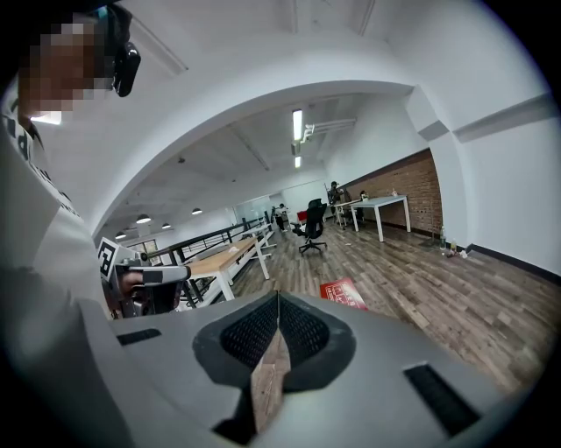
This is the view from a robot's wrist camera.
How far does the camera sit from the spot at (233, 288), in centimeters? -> It's about 210.0 centimeters away.
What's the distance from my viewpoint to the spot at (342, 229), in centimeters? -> That's 386.1 centimeters.
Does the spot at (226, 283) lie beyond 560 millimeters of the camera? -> yes
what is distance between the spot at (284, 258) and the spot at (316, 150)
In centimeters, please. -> I get 444.9 centimeters.
